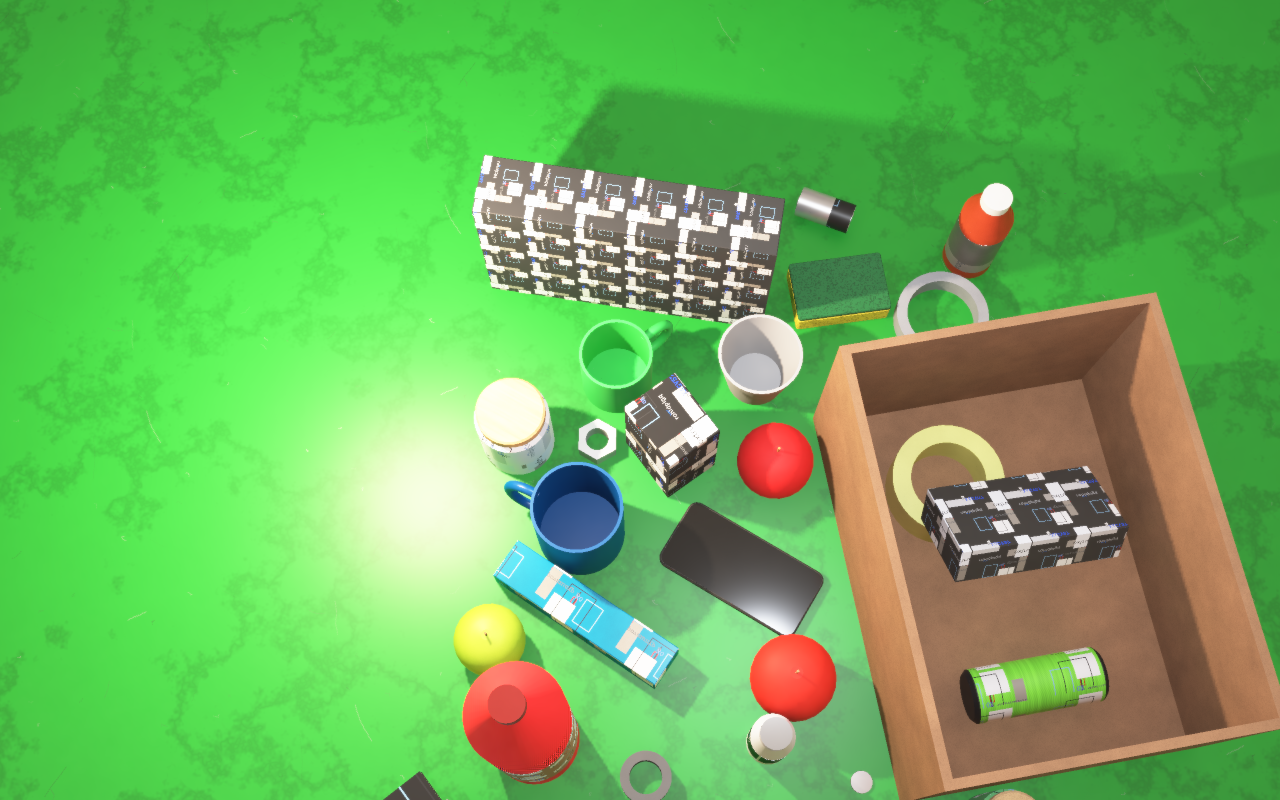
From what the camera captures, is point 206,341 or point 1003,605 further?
point 206,341

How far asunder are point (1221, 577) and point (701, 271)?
560mm

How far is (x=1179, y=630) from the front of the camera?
54.45 inches

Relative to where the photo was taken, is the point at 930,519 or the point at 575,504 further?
the point at 575,504

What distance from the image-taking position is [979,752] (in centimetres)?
140.8

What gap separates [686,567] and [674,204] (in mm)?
369

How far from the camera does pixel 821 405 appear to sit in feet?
4.774

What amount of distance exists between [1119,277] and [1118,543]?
33.7cm

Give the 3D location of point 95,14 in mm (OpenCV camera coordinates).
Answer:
(-638, -451, 1677)

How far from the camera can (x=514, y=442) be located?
1399mm

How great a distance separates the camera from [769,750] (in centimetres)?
133.0

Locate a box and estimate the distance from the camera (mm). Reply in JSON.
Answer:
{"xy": [586, 614], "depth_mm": 1418}

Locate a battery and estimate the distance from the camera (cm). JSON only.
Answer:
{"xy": [824, 209], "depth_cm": 156.1}

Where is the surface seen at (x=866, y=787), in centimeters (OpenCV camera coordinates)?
(22.1, 37.9, 139.9)

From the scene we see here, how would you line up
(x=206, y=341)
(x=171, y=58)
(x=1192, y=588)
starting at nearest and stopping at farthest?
(x=1192, y=588)
(x=206, y=341)
(x=171, y=58)

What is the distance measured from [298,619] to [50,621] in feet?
0.827

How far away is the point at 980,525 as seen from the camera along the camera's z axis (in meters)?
1.361

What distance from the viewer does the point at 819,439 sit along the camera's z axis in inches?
59.09

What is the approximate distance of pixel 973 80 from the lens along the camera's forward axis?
164.6 cm
